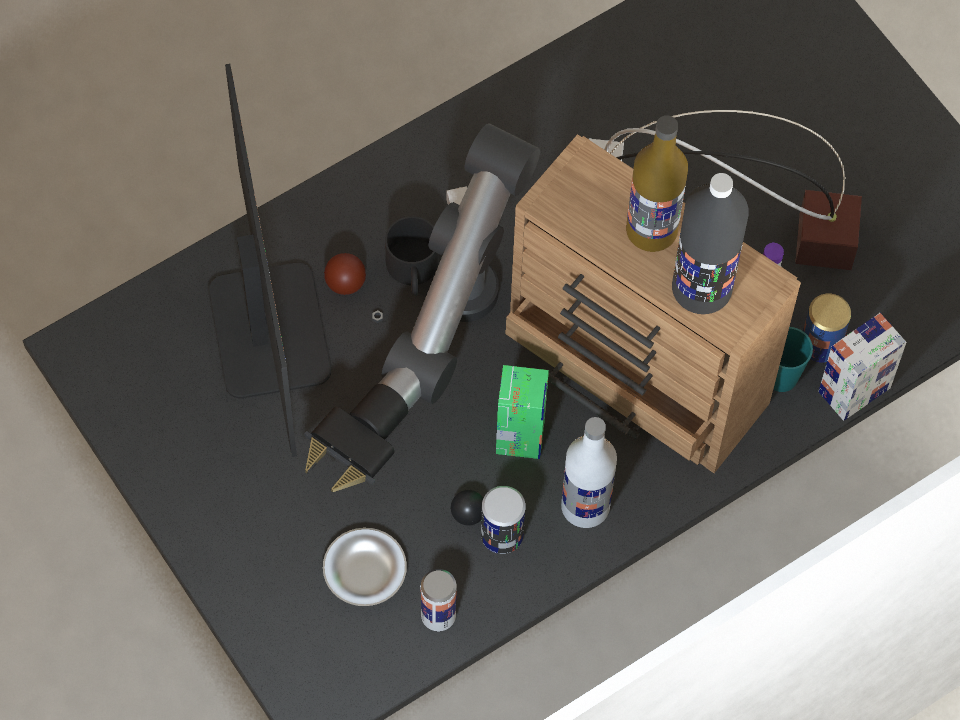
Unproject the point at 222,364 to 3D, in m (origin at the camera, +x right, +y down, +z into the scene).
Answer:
(-0.408, 0.007, 4.469)

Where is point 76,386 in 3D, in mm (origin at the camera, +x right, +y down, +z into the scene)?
(-638, 42, 4460)

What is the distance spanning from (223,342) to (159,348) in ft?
0.34

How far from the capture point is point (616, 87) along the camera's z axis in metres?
4.71

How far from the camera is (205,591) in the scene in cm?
431.6

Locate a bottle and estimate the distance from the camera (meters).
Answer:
(589,477), 4.196 meters

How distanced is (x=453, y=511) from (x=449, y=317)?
29.8 centimetres

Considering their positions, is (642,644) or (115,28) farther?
(115,28)

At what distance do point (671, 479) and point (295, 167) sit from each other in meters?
1.49

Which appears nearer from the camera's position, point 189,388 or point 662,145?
point 662,145

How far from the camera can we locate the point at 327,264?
14.775ft

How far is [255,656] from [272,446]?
347 mm

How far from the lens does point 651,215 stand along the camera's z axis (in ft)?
13.13

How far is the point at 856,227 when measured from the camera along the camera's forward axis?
177.42 inches

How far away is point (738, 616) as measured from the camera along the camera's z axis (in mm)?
3773

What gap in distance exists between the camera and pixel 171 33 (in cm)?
573.4

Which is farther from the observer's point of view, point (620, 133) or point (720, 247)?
point (620, 133)

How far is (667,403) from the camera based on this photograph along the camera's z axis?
14.274 feet
